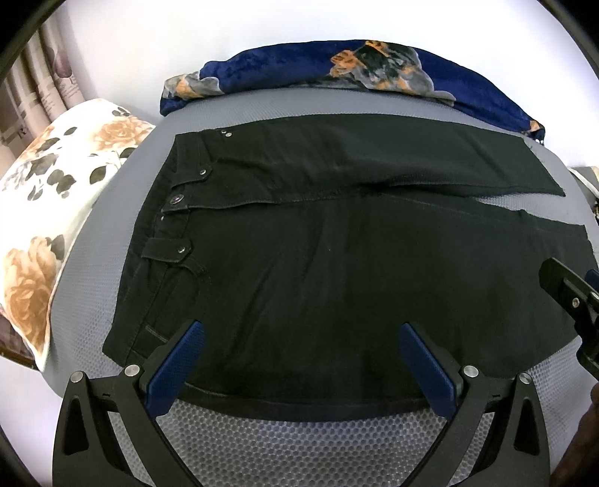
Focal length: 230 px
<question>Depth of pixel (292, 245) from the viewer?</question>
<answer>approx. 0.205 m</answer>
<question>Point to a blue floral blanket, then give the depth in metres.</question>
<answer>(336, 70), 0.354 m</answer>
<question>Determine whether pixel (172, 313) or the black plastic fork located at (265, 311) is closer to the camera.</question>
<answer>I don't see the black plastic fork anywhere in the frame.</answer>
